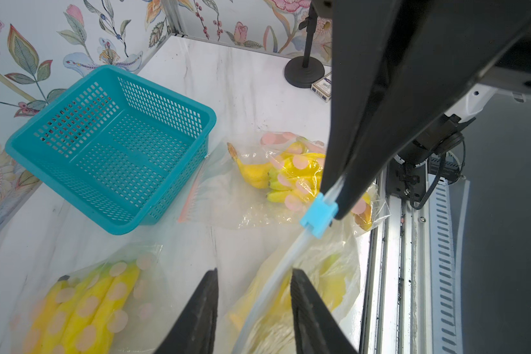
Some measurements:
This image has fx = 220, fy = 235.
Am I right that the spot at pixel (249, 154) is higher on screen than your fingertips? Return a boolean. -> true
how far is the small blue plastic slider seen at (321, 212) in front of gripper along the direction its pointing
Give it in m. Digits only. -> 0.006
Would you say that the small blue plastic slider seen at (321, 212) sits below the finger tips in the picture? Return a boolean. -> false
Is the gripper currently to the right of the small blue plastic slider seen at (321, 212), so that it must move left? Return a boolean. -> false
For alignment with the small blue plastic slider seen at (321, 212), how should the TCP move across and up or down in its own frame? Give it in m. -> 0.026 right; 0.031 up
